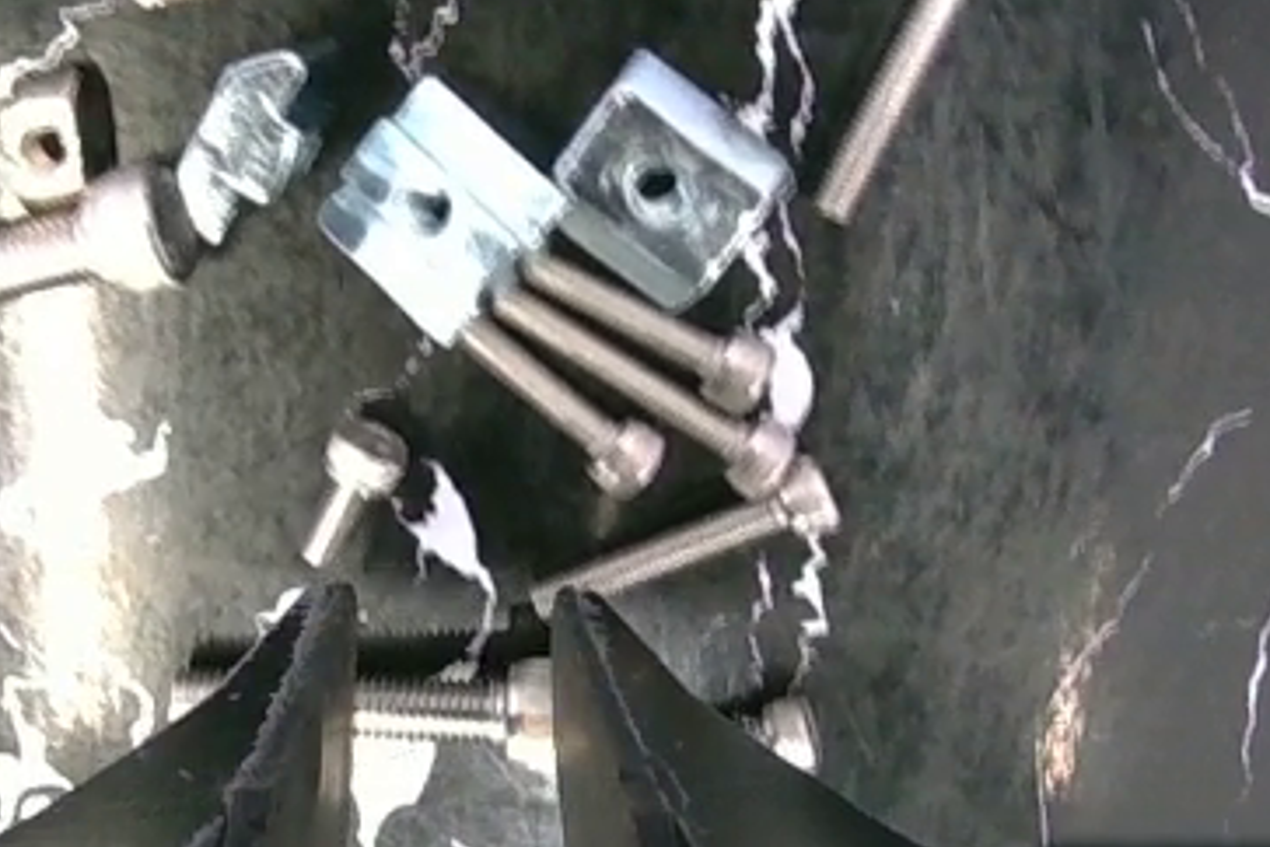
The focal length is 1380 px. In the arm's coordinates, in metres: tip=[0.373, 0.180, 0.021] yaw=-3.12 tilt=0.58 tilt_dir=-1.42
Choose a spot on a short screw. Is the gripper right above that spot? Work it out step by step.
Short screw: at (369, 453)
Going straight down, the gripper lands at: (458, 581)
Offset right in the picture ≈ -0.009 m
Offset up in the picture ≈ 0.017 m
Picture right, in the arm's axes = (cos(yaw), sin(yaw)) = (cos(-3.12), sin(-3.12)) = (-1.000, -0.022)
Picture up, in the arm's axes = (-sin(yaw), cos(yaw)) = (0.022, -1.000)
Move = offset right × picture right + offset up × picture up = -0.009 × (-1.000, -0.022) + 0.017 × (0.022, -1.000) = (0.009, -0.017) m
New position = tip + move = (0.373, 0.180) + (0.009, -0.017) = (0.382, 0.163) m
Distance to move = √(0.009² + (-0.017)²) = 0.019 m
Lined up (within 0.02 m)? 0.019 < 0.02, so yes
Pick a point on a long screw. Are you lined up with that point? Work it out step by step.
Long screw: at (725, 365)
Going straight down, the gripper lands at: (458, 581)
Offset right in the picture ≈ 0.029 m
Offset up in the picture ≈ 0.027 m
Picture right, in the arm's axes = (cos(yaw), sin(yaw)) = (cos(-3.12), sin(-3.12)) = (-1.000, -0.022)
Picture up, in the arm's axes = (-sin(yaw), cos(yaw)) = (0.022, -1.000)
Move = offset right × picture right + offset up × picture up = 0.029 × (-1.000, -0.022) + 0.027 × (0.022, -1.000) = (-0.028, -0.028) m
New position = tip + move = (0.373, 0.180) + (-0.028, -0.028) = (0.345, 0.152) m
Distance to move = √((-0.028)² + (-0.028)²) = 0.040 m
Lined up (within 0.02 m)? 0.040 ≥ 0.02, so no
